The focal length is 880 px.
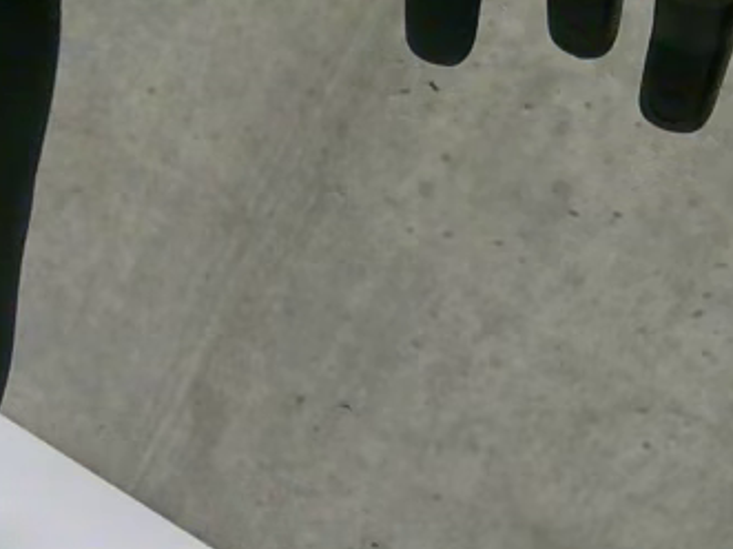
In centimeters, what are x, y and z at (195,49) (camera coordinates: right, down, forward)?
(-13.9, -18.3, 74.7)

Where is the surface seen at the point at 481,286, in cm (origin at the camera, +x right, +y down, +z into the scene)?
(9.1, 1.0, 68.7)

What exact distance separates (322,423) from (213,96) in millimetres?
284

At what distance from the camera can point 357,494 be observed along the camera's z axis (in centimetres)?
71.0

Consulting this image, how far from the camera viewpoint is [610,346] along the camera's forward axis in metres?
0.662

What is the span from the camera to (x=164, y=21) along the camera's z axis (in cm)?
75.4

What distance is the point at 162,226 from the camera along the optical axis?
75.4cm

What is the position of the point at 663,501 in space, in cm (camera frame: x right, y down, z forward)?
(22.9, 17.5, 65.0)

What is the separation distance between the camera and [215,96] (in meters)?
0.742

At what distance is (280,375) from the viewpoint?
0.727 meters

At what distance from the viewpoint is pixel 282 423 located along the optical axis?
0.727m

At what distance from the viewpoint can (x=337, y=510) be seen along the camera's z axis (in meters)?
0.714

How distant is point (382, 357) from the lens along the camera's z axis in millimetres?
706

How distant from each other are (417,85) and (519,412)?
0.270 meters

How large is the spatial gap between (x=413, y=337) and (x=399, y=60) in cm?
21.8

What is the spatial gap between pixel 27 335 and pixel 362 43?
1.268ft

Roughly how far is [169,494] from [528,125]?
1.414 ft

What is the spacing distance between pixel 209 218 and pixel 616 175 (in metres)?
0.331
